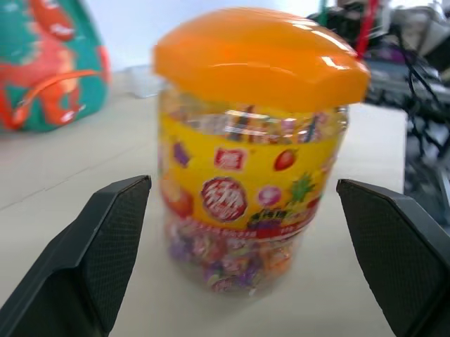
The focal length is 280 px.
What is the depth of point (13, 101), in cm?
33.3
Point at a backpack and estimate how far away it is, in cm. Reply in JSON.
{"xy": [42, 63], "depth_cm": 35.3}
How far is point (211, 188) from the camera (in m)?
0.149
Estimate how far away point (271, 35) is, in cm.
12.5
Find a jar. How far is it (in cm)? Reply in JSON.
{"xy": [253, 140], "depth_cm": 13.3}
